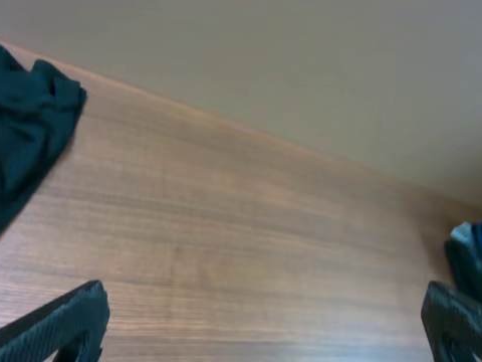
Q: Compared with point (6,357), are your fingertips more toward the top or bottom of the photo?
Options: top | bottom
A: top
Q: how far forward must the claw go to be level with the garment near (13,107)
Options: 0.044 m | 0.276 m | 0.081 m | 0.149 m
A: 0.276 m
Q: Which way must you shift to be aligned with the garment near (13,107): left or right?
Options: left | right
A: left
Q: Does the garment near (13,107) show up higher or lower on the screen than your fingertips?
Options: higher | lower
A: higher
